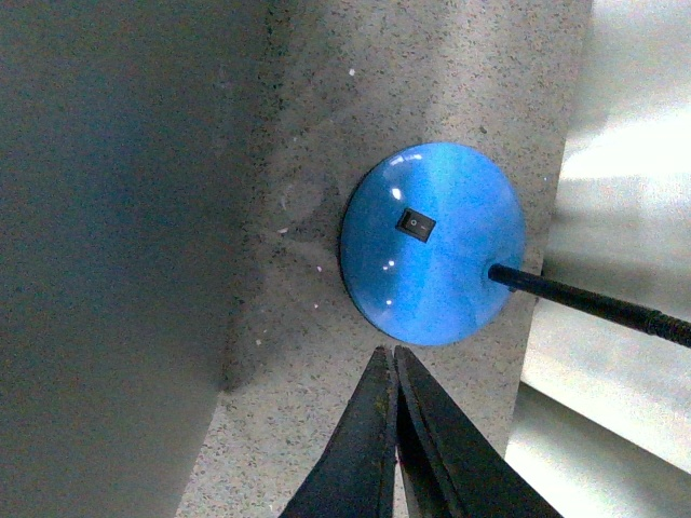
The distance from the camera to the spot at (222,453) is 27.2cm.
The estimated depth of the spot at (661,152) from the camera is 26.2cm.
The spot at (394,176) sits 27.3cm from the camera.
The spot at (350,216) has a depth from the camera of 27.2cm.
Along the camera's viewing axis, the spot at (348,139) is 27.3cm out.
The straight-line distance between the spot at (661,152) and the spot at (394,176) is 16.4cm.
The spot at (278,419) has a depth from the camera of 28.2cm.
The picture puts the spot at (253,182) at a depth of 25.7cm.
